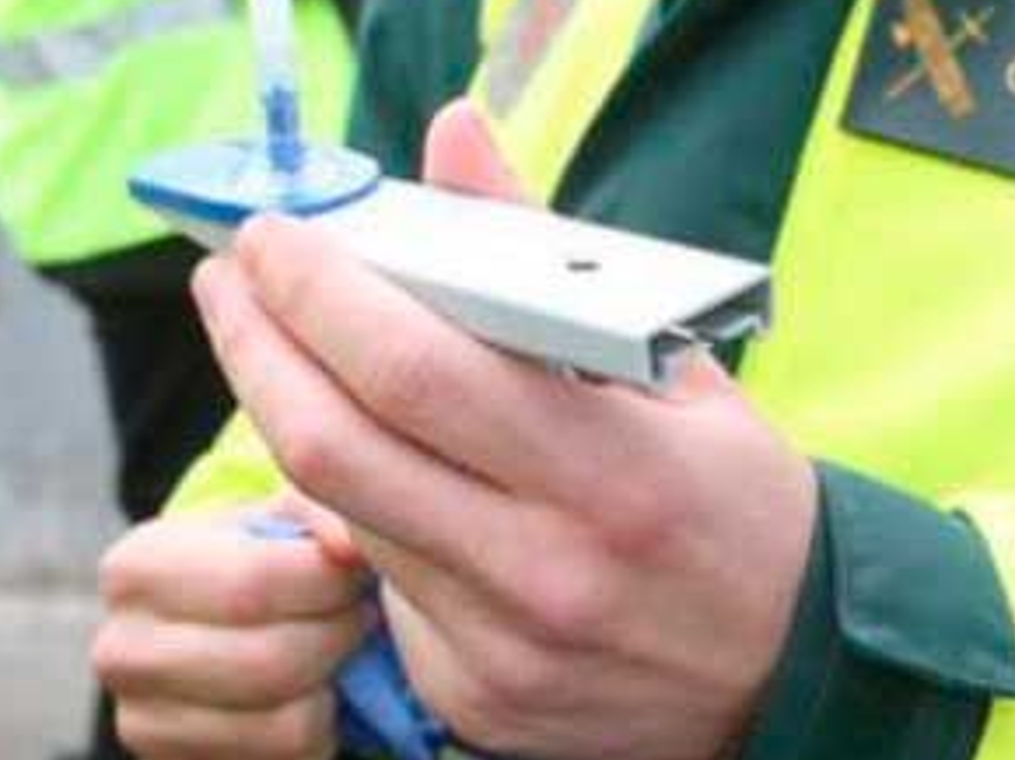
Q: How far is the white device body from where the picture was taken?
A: 111.6 cm.
